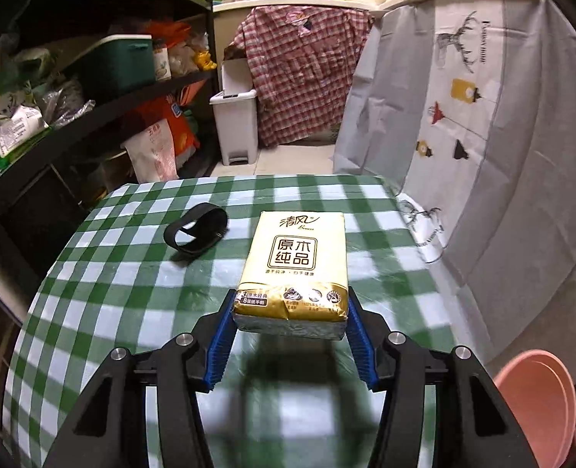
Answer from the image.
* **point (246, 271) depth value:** 11.3 centimetres
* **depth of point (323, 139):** 118.9 centimetres
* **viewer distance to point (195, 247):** 21.5 centimetres
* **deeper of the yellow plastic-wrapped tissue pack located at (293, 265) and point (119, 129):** point (119, 129)
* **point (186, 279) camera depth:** 19.5 centimetres
